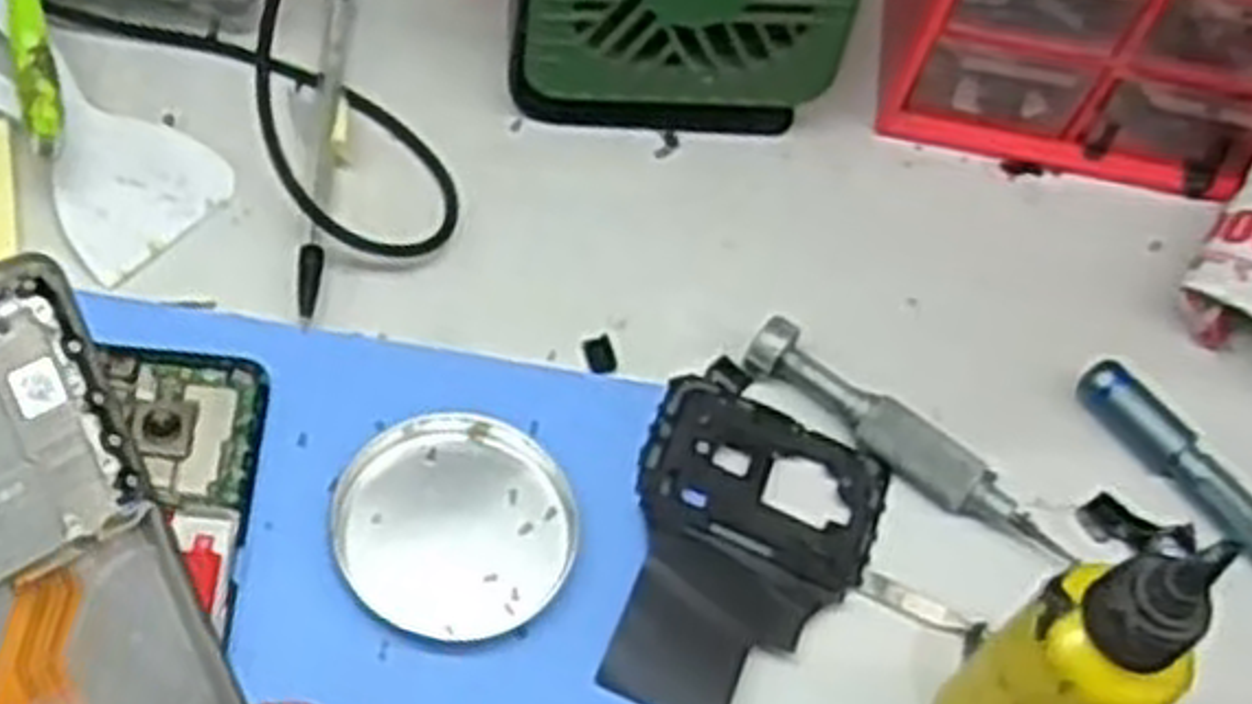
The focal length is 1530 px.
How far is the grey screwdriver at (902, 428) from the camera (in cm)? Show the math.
Edge pixels: (753, 335), (1072, 562)
Real span across the line of sight ≈ 11.0 cm
Apparent span = √((1072 − 753)² + (562 − 335)²) = 392 px
Depth = focal length × real span ÷ apparent span = 1530 × 11.0 ÷ 392 = 42.9 cm
